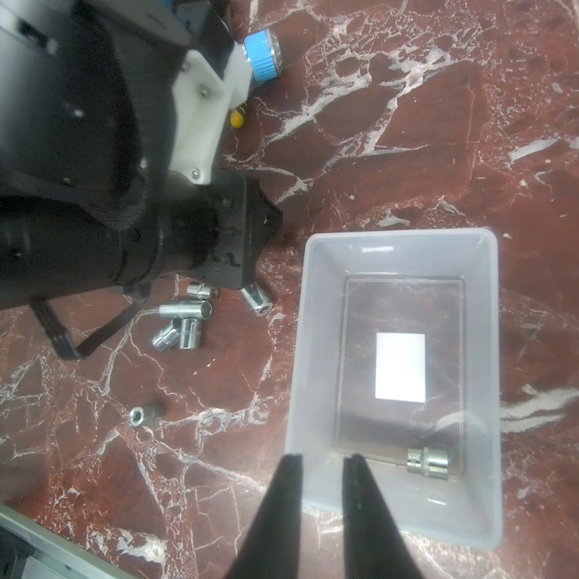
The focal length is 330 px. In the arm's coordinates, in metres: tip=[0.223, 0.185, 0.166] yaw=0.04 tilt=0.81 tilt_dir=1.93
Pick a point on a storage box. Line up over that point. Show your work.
Storage box: pixel (493, 351)
Where the gripper would land: (386, 423)
Error right in the image ~ 0.064 m
Error up in the image ~ 0.039 m
Image right, in the arm's axes = (cos(yaw), sin(yaw)) = (cos(0.04), sin(0.04)) = (0.999, 0.040)
Image up, in the arm's axes = (-sin(yaw), cos(yaw)) = (-0.040, 0.999)
Move = error right * image right + error up * image up = 0.064 * (0.999, 0.040) + 0.039 * (-0.040, 0.999) = (0.062, 0.042) m
New position = tip + move = (0.223, 0.185) + (0.062, 0.042) = (0.285, 0.227) m
Length of the move = sqrt(0.062**2 + 0.042**2) = 0.075 m
Lined up already (within 0.02 m)? 0.075 >= 0.02, so no
